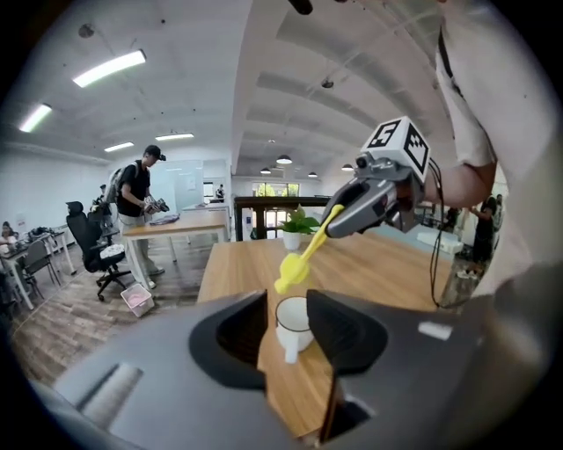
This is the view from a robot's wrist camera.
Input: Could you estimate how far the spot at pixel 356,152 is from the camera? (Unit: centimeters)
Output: 569.4 cm
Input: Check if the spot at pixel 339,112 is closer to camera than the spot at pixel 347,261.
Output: nope
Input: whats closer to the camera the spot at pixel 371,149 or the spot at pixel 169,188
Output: the spot at pixel 371,149
